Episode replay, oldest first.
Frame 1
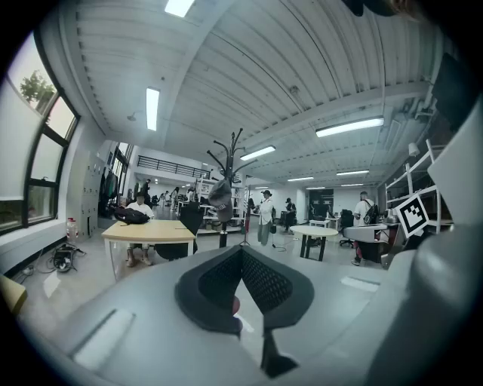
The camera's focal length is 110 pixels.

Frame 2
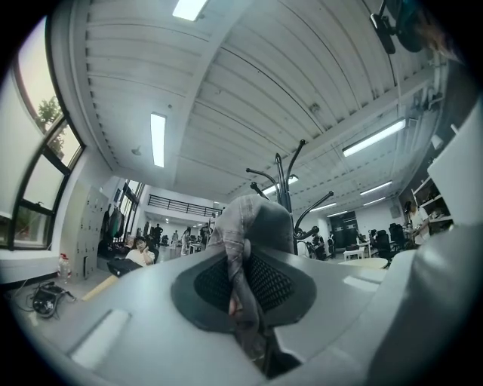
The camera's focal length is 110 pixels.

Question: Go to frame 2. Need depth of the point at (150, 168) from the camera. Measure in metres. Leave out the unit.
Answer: 2.45

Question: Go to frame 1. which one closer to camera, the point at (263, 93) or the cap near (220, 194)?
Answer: cap near (220, 194)

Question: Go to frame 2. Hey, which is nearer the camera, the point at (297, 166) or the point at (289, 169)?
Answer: point at (289, 169)

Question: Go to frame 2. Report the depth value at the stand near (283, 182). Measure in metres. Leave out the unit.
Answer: 0.46

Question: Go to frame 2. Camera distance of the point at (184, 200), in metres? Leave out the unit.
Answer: 4.93

